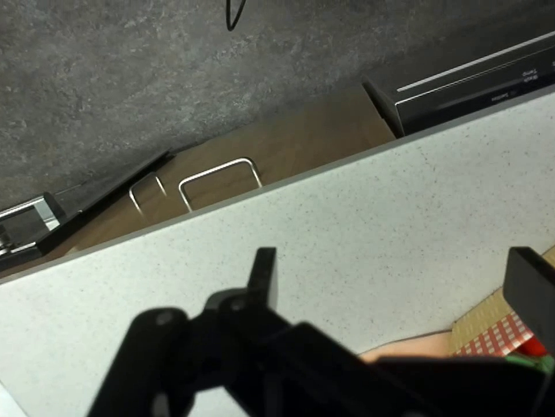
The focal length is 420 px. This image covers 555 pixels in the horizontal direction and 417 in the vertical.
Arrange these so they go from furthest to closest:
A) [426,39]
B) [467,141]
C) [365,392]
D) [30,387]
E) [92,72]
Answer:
[92,72], [426,39], [30,387], [467,141], [365,392]

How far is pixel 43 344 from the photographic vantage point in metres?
0.548

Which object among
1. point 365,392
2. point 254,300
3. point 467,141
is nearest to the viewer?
point 365,392

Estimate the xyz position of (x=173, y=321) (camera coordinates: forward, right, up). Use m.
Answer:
(0.109, -0.026, -0.028)

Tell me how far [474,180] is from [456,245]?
70mm

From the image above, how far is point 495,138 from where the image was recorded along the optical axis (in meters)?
0.372

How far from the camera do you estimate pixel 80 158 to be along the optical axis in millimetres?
1431

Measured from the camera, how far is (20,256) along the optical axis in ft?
2.220

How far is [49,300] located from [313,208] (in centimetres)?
33.6

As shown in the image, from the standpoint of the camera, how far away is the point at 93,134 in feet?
4.555

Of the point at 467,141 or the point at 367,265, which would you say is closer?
the point at 467,141

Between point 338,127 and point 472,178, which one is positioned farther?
point 338,127

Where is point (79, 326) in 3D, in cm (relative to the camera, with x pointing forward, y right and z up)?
(53.0, -23.8, -14.2)

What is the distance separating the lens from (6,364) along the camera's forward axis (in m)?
0.567

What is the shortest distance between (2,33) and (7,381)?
1.135 meters

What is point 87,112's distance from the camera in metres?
1.364

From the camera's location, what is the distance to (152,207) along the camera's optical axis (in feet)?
2.146

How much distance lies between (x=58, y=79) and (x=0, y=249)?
0.782m

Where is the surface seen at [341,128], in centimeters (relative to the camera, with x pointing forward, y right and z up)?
(62.9, 9.6, 12.0)

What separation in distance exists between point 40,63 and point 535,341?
1453mm

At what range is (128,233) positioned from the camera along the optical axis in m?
0.549

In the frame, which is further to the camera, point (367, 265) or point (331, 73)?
point (331, 73)
